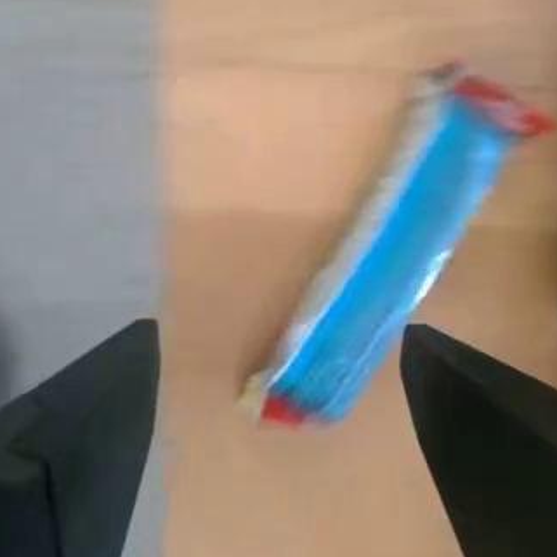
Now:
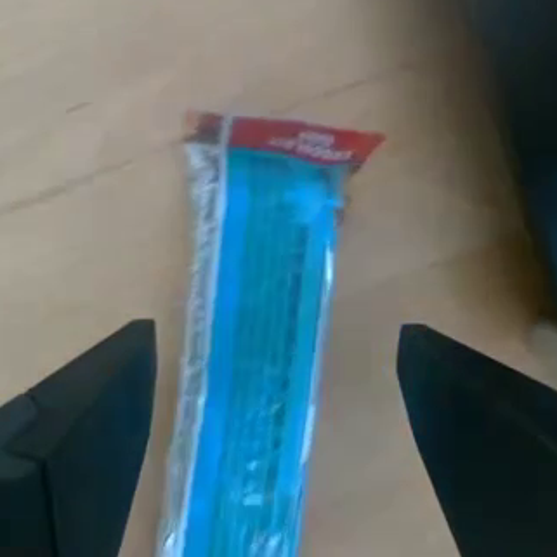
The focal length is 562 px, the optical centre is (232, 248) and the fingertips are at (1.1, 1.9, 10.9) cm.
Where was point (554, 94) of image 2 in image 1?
out of view
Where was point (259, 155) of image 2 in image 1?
[472, 104]
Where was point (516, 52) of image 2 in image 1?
out of view
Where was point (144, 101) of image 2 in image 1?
[408, 35]
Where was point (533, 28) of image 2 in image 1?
out of view
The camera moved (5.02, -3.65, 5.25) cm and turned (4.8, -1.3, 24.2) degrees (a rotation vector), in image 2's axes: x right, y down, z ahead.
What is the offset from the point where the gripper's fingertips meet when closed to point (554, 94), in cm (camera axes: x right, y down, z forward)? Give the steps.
Match in image 1: out of view, so can't triangulate
Depth by eye ~ 11.4 cm
Right of the camera = (x - centre x) * depth / focal length = (554 - 232) * 11.4 / 562 = 6.5 cm
Down from the camera = (y - centre y) * depth / focal length = (94 - 248) * 11.4 / 562 = -3.1 cm
Offset = (right, down, depth) - fingertips = (6.5, -3.1, 11.4) - (1.1, 1.9, 10.9) = (5.4, -5.0, 0.5) cm
Between the fingers? no
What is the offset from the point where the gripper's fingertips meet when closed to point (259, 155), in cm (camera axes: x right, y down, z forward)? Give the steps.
Match in image 1: (472, 104)
Lens distortion: small
Without the rotation = (472, 104) rotated by (-4.8, 1.3, -24.2) degrees = (411, 65)
Shift in x = 411 - 259 = 152 px
Pixels from centre = 411 - 232 = 179 px
Depth = (focal length * move right - pixels from centre * move ahead) / shift = (562 * 5.02 - 179 * 5.25) / 152 = (2821.24 - 939.75) / 152 = 1881.49 / 152 = 12.4 cm
Right of the camera = (x - centre x) * depth / focal length = (259 - 232) * 12.4 / 562 = 0.6 cm
Down from the camera = (y - centre y) * depth / focal length = (155 - 248) * 12.4 / 562 = -2.1 cm
Offset = (right, down, depth) - fingertips = (0.6, -2.1, 12.4) - (1.1, 1.9, 10.9) = (-0.5, -4.0, 1.5) cm
Between the fingers? no
